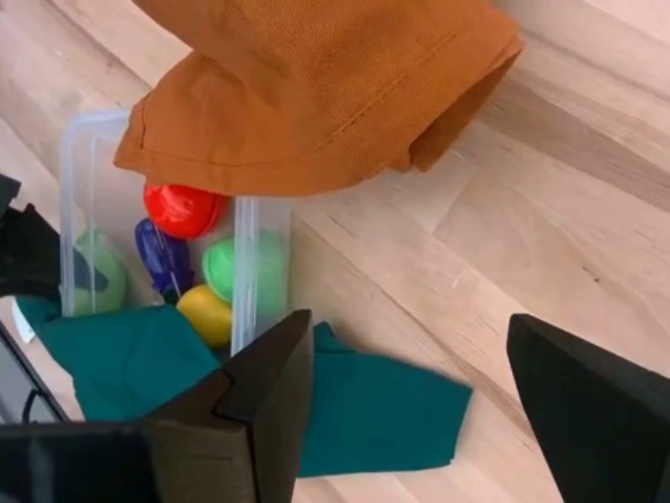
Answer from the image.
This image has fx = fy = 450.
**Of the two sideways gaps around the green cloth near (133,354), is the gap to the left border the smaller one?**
yes

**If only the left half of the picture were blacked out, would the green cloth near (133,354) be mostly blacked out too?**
yes

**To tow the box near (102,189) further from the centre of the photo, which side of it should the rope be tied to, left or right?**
left

